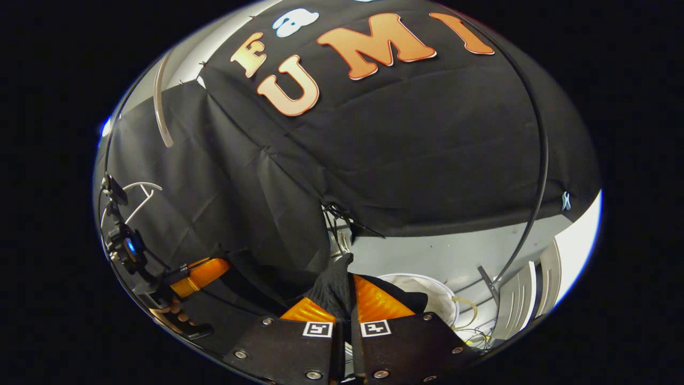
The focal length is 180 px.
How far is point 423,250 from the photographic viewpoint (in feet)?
3.845

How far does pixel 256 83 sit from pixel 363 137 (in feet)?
2.155

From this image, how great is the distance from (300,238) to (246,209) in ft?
1.511

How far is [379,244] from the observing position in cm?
138.5

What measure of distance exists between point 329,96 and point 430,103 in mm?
401

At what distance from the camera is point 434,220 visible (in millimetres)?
1018

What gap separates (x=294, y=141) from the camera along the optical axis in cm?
88.2

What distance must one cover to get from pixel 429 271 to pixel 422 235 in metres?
0.329

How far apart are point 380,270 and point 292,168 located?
1.095 meters

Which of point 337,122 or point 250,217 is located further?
point 250,217

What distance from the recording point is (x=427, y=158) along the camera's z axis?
68.0cm

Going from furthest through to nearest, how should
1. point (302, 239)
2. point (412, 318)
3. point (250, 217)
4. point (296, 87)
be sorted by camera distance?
1. point (302, 239)
2. point (250, 217)
3. point (296, 87)
4. point (412, 318)

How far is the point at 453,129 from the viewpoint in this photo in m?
0.525

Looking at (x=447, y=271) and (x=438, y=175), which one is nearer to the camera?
(x=438, y=175)

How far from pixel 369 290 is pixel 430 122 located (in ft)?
2.214

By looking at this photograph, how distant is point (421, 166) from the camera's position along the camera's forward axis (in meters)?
0.728

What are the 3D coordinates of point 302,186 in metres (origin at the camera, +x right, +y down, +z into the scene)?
(-0.279, -0.076, 1.125)

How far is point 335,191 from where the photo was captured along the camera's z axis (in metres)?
1.115

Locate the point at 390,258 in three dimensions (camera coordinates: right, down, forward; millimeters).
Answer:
(382, 575, 1264)

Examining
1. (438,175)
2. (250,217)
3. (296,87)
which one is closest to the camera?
(296,87)

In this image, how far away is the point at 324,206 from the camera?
122.4 centimetres

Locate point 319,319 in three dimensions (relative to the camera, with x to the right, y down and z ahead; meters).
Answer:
(-0.014, 0.086, 0.078)
